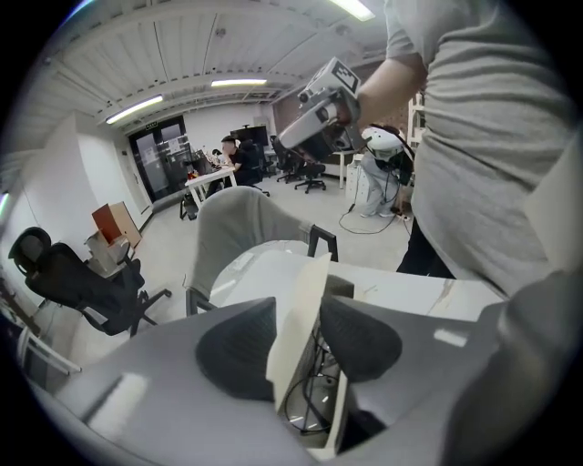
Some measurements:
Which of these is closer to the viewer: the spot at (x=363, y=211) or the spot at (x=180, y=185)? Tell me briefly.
The spot at (x=363, y=211), by the look of it.
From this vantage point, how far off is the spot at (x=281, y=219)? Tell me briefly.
Roughly 0.55 m from the viewpoint.
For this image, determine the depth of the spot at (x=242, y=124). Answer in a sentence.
It's roughly 3.83 m from the lens.
